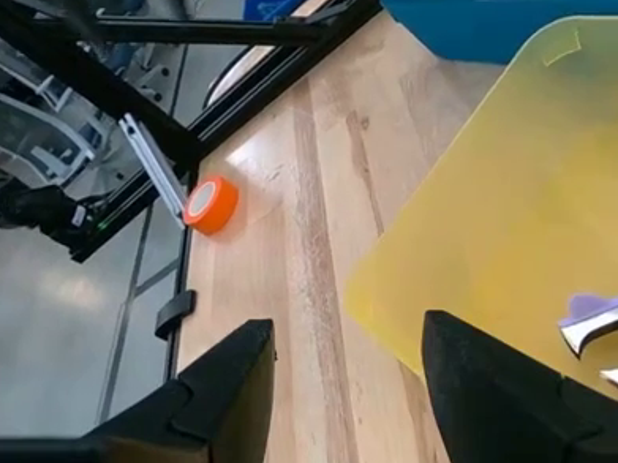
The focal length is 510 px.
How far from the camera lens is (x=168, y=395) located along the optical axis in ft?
0.221

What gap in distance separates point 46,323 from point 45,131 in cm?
118.0

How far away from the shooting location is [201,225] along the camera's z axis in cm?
53.7

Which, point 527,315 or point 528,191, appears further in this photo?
point 528,191

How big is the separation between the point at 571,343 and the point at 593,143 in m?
0.128

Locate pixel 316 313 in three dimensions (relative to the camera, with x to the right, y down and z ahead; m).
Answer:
(0.006, 0.060, 0.370)

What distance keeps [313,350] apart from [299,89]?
329 mm

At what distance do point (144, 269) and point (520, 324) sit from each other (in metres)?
2.527

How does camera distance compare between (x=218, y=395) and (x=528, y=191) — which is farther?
(x=528, y=191)

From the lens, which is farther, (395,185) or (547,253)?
(395,185)

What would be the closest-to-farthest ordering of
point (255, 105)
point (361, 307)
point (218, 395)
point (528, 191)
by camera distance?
1. point (218, 395)
2. point (361, 307)
3. point (528, 191)
4. point (255, 105)

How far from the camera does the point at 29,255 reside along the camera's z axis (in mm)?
3753

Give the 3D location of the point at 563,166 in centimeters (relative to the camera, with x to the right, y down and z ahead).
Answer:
(14.5, -3.7, 29.5)

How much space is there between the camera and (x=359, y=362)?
0.321 meters

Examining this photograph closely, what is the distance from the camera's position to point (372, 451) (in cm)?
28.3

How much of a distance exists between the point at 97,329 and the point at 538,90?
2551 millimetres

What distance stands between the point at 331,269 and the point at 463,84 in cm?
17.2

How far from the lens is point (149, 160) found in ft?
1.984

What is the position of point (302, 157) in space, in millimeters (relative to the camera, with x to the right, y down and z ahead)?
(-6, -71, 497)

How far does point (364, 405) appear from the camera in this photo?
0.990 ft

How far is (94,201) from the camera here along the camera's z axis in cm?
77.1

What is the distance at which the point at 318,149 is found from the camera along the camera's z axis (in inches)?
19.05

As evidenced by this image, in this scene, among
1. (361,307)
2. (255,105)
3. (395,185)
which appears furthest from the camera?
(255,105)
